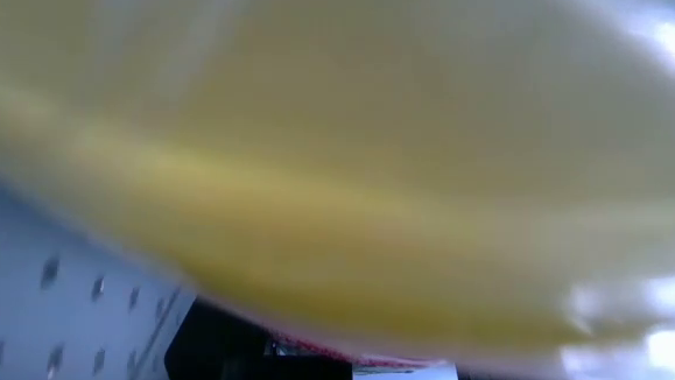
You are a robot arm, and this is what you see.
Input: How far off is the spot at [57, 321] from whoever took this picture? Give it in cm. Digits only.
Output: 13.4
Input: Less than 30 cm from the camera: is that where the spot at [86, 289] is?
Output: Yes.
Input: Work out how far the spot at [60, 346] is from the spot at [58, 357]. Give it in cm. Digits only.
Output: 0.5
